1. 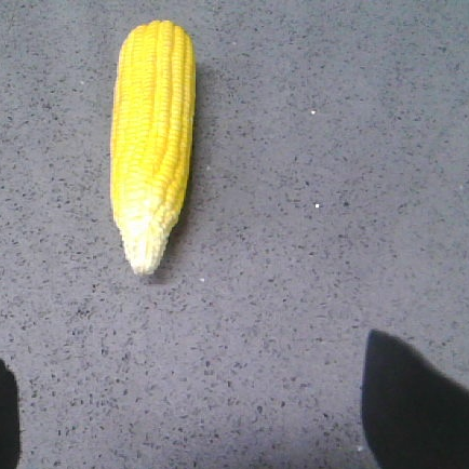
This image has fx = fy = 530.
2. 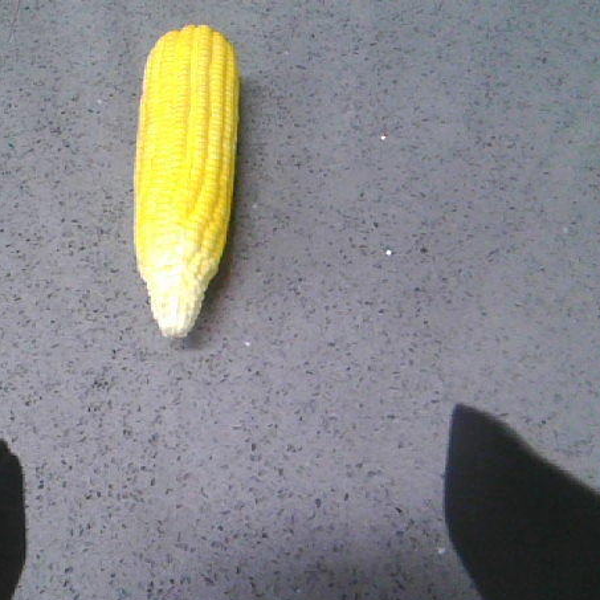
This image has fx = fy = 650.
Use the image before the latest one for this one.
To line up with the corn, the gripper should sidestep left.
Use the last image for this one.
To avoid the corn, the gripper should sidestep right.
